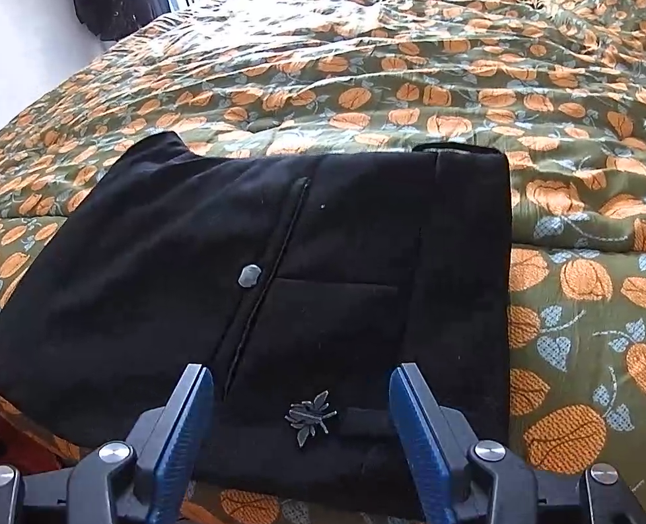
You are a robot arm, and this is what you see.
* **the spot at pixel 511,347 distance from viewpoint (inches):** 7.4
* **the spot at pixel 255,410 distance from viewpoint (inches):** 5.9
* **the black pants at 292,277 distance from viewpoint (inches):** 7.1
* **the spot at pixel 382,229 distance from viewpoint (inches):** 7.2
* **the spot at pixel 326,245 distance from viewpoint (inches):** 7.3
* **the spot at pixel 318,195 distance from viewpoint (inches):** 8.1
